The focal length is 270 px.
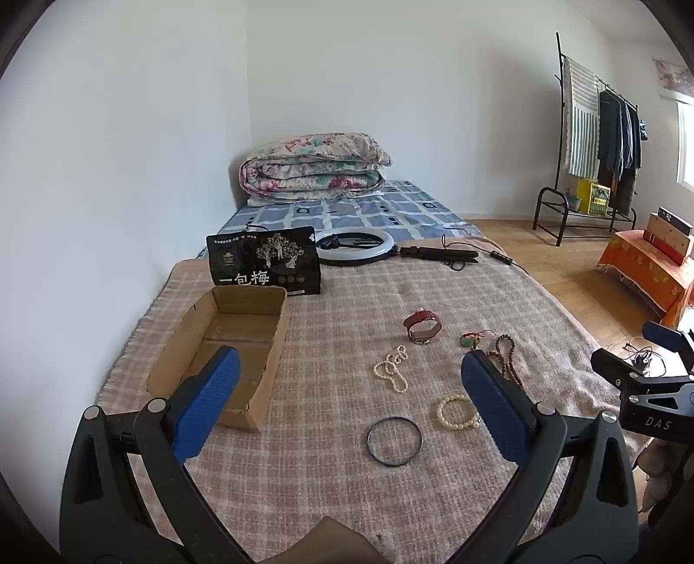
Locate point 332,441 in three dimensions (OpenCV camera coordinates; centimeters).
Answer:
(-2.0, 20.8, 28.6)

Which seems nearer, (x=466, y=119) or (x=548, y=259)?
(x=548, y=259)

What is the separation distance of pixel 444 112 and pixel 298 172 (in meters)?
1.14

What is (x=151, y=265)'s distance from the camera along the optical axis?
54.8 cm

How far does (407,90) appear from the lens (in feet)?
4.72

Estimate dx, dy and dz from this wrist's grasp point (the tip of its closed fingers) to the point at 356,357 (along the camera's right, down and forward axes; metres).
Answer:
(0.013, 0.098, 0.279)

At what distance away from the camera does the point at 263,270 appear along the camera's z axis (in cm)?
54.0

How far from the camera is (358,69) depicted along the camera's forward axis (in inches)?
53.12

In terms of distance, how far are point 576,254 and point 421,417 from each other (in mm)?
1942

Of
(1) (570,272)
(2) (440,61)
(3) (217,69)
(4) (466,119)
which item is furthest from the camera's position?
(4) (466,119)

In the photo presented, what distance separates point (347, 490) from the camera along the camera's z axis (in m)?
0.23

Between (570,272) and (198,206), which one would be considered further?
(570,272)

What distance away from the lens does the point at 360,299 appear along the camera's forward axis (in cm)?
54.6

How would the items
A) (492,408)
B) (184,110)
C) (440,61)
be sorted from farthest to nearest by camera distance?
(440,61) > (184,110) > (492,408)

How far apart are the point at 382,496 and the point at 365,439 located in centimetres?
8.2

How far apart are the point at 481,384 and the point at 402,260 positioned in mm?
610

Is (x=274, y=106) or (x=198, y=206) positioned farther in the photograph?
(x=274, y=106)

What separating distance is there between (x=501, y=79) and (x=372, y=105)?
107.7 centimetres

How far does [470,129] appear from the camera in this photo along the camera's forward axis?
158.3 centimetres

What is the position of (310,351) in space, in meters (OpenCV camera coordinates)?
(-0.062, 0.128, 0.425)

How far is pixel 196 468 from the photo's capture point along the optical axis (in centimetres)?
23.1

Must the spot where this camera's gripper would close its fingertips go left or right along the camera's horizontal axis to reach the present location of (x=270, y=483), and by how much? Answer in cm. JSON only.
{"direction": "left", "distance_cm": 9.0}

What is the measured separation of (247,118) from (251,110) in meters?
0.10

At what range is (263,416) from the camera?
0.30 metres

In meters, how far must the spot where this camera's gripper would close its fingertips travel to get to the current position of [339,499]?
0.23

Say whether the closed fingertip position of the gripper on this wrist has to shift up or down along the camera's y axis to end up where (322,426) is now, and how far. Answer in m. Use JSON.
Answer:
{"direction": "down", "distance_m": 0.163}

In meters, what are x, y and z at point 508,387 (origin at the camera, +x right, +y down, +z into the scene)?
(0.055, 0.039, 0.074)
